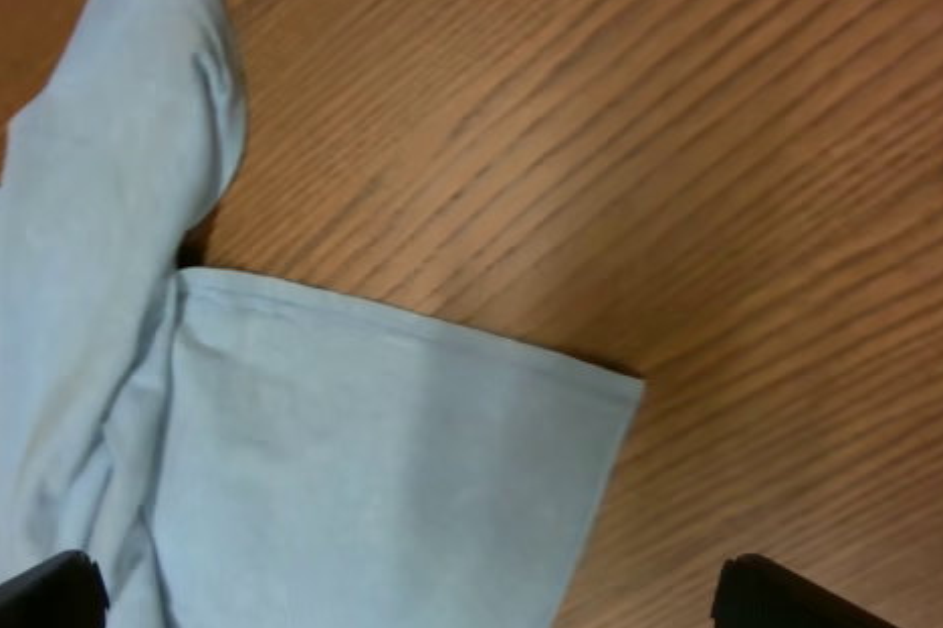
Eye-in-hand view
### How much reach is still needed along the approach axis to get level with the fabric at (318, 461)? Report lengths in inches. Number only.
6.6

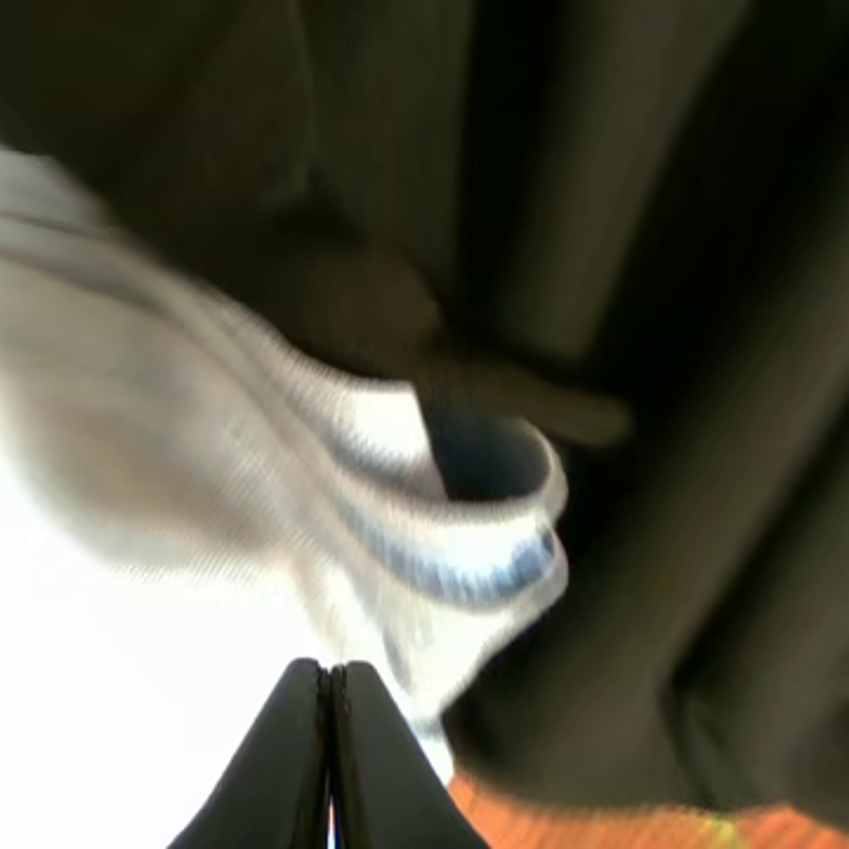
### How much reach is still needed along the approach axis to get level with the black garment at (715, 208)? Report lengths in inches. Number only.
0.9

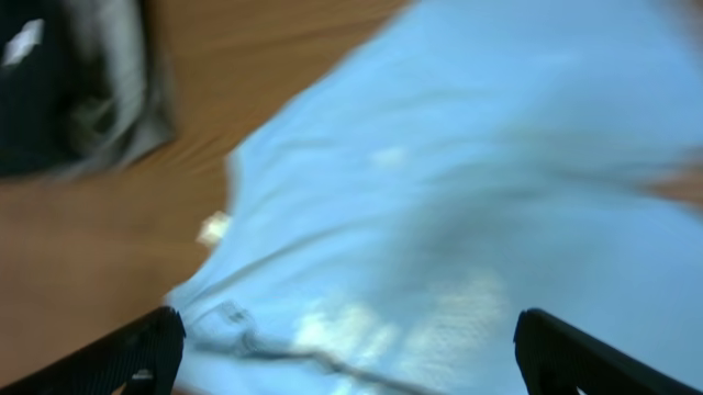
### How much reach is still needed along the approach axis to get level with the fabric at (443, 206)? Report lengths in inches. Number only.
7.4

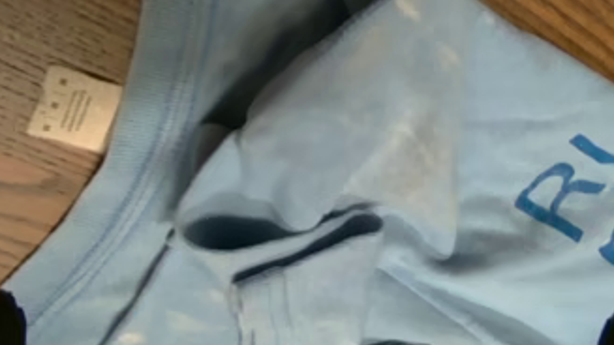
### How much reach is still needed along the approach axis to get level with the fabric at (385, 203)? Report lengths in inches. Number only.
3.9

